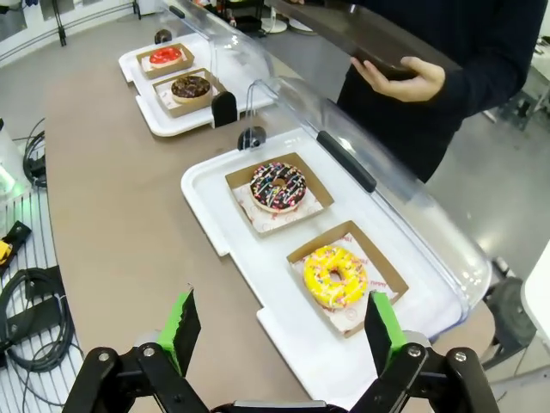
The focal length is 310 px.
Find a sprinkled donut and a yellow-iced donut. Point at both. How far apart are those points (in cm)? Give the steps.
Sprinkled donut: at (278, 184), depth ≈ 51.7 cm
Yellow-iced donut: at (333, 294), depth ≈ 40.7 cm
Offset across the image ≈ 17.4 cm
Depth offset = 51.7 − 40.7 = 11.0 cm
Distance = √(offset across the image² + depth offset²) = √(17.4² + 11.0²) = 20.6 cm
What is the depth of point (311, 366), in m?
0.38
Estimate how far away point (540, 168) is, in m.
2.15
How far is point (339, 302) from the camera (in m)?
0.41
